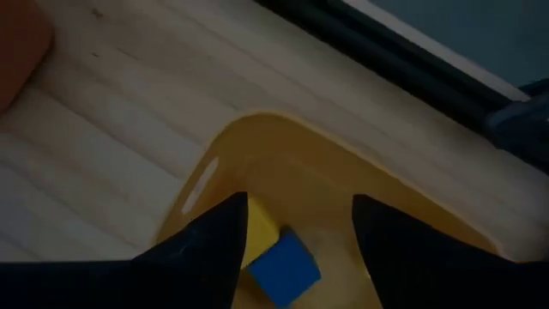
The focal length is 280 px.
- left shift needed to align gripper with the yellow block at 262,236?
a) Yes
b) No
- a
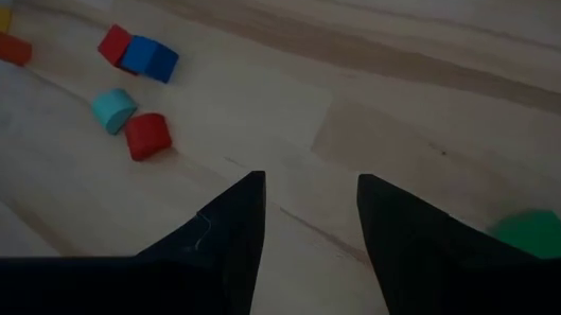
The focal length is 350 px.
- left shift needed to align gripper with the blue cube at 148,59?
a) No
b) Yes
- b
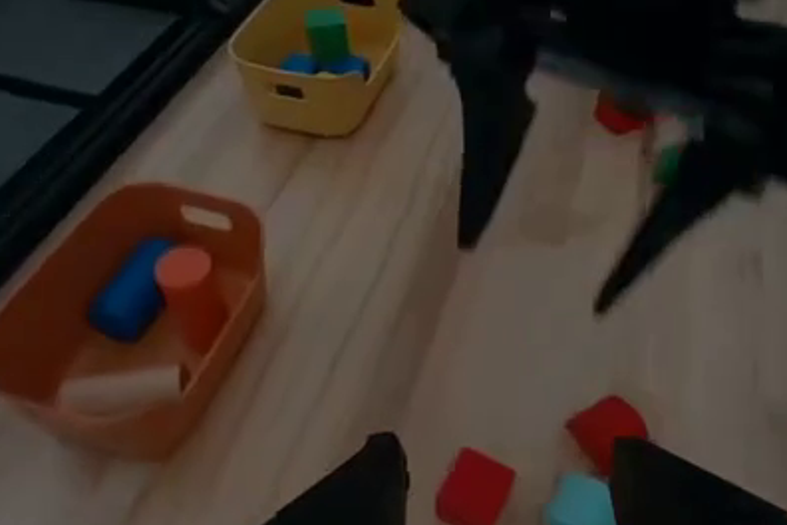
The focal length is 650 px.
- left shift needed to align gripper with the orange bin at 38,349?
a) No
b) Yes
- b
